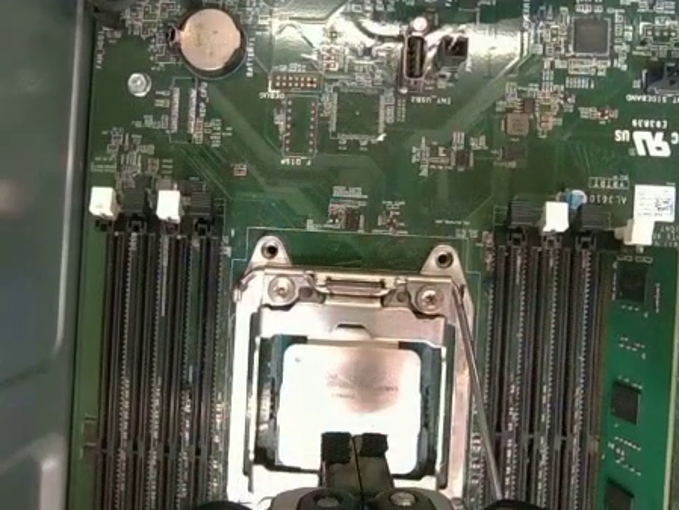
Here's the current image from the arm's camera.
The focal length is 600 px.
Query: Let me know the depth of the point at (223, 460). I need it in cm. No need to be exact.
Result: 20cm.
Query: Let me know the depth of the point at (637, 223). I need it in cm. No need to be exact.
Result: 17cm.
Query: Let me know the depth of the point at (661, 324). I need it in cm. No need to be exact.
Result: 16cm.
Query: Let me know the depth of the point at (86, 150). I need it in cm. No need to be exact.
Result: 20cm.
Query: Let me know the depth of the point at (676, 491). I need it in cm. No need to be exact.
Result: 20cm.
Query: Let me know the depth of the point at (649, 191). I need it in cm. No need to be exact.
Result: 19cm.
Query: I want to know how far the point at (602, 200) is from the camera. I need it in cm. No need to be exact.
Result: 19cm.
